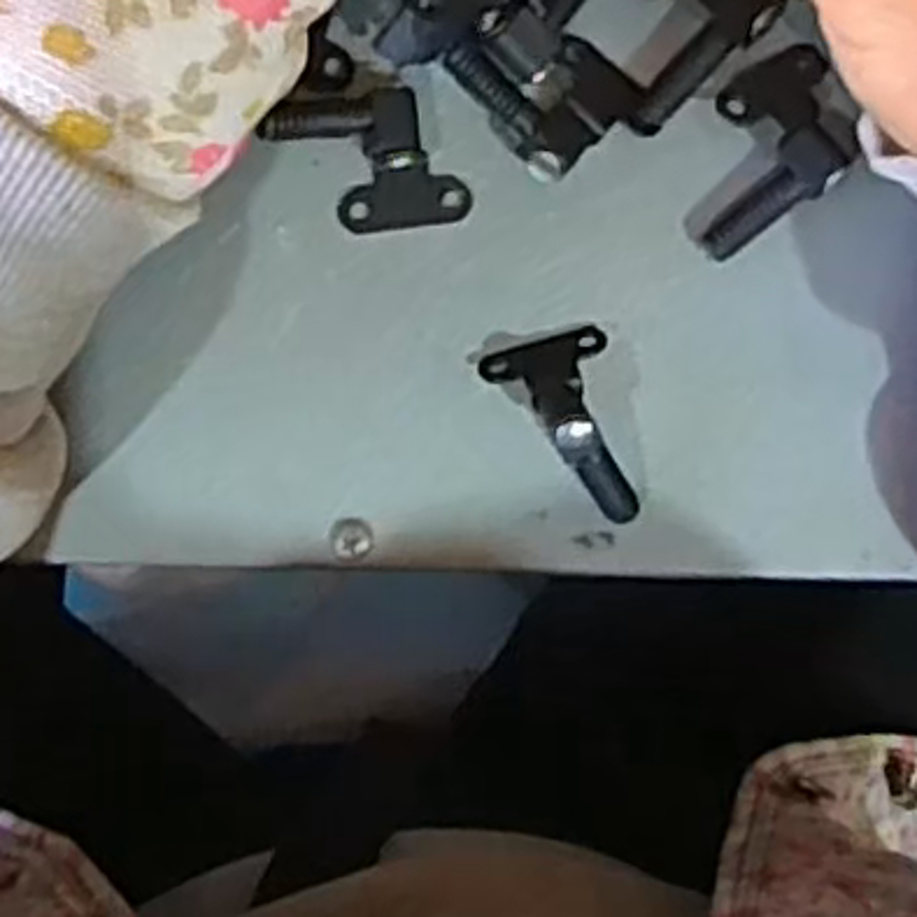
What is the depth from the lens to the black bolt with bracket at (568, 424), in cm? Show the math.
Opposite edges: (582, 324), (620, 525)
Actual size across the line of sight ≈ 4.5 cm
Size in the image = √((620 - 582)² + (525 - 324)²) = 205 px
Focal length ≈ 1390 px
Distance = focal length × actual size / size in the image = 1390 × 4.5 / 205 = 30.5 cm
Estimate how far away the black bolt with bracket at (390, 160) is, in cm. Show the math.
Opposite edges: (257, 129), (470, 209)
Actual size across the line of sight ≈ 5.0 cm
Size in the image = √((470 - 257)² + (209 - 129)²) = 228 px
Distance = focal length × actual size / size in the image = 1390 × 5.0 / 228 = 30.5 cm
